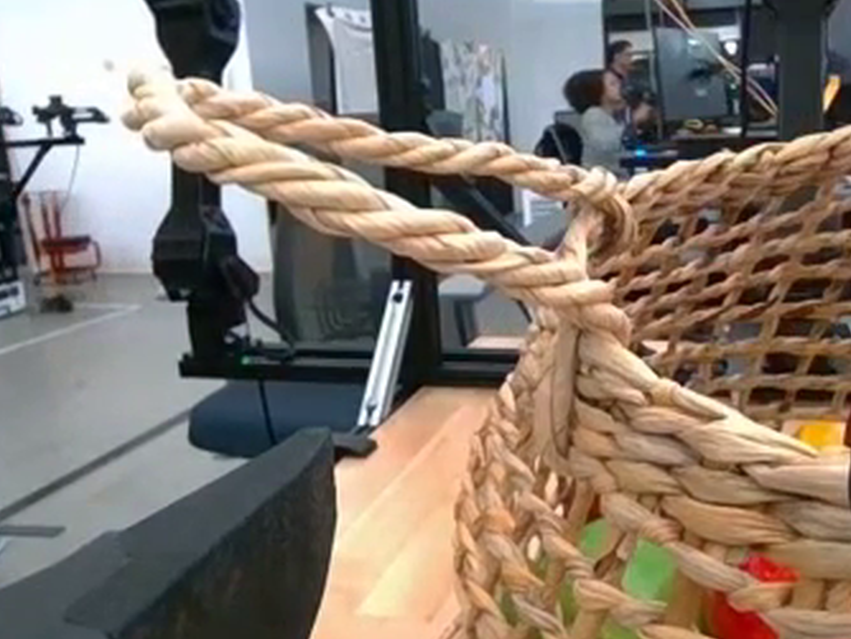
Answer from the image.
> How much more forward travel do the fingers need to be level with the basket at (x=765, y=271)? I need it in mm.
286
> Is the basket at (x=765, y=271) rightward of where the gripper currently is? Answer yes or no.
Yes.
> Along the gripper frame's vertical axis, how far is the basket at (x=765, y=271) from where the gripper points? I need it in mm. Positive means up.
-63
